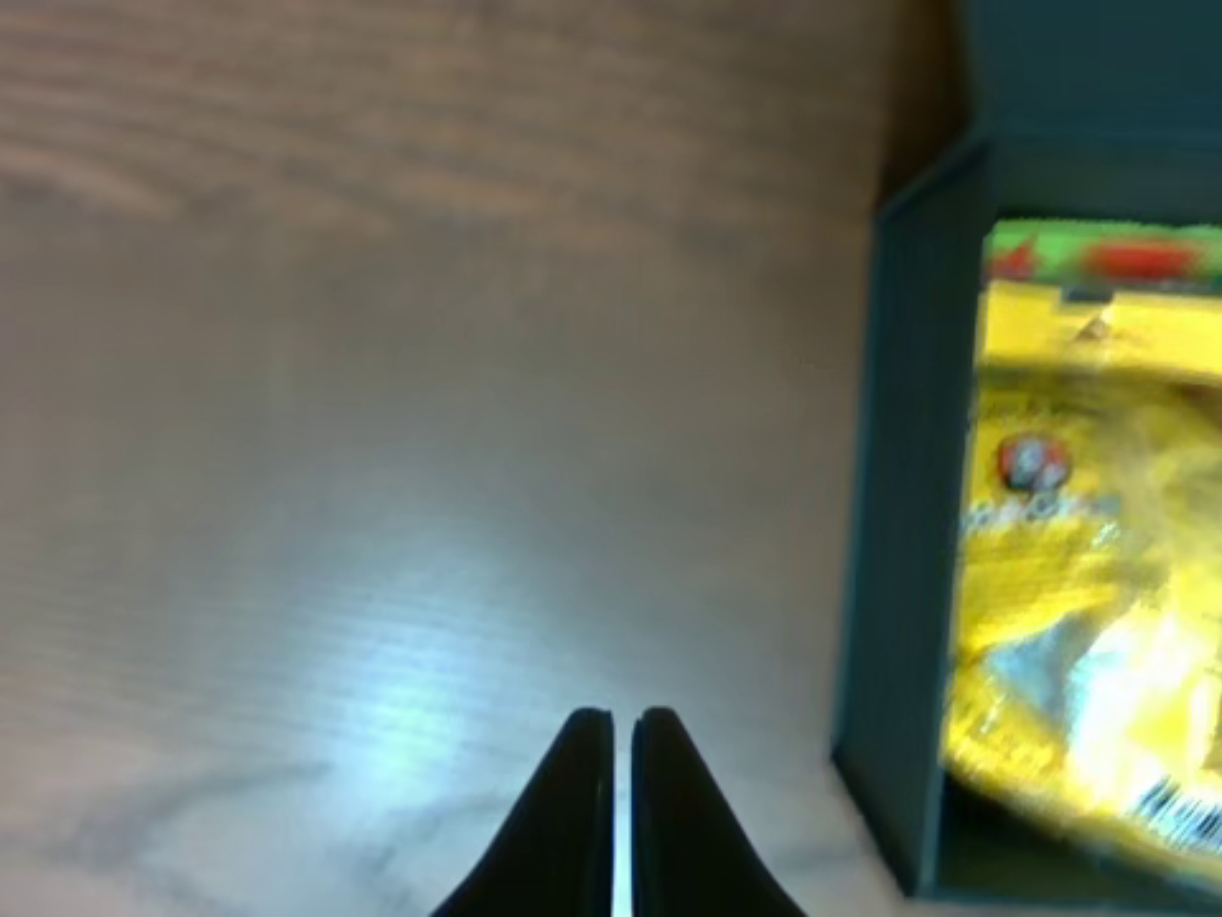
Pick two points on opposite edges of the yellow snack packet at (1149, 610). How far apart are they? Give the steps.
Physical size ≈ 15.3 cm
Endpoints: (1132, 860), (1171, 296)
Size in the image = √((1171 − 1132)² + (860 − 296)²) = 565 px
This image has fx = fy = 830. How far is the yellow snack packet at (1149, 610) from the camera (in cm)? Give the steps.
Distance = focal length × physical size / size in the image = 830 × 15.3 / 565 = 22.5 cm
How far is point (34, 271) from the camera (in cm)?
27.0
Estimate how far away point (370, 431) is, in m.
0.271
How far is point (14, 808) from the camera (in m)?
0.284
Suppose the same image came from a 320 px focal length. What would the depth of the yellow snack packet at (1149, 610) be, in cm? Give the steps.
Distance = focal length × physical size / size in the image = 320 × 15.3 / 565 = 8.7 cm
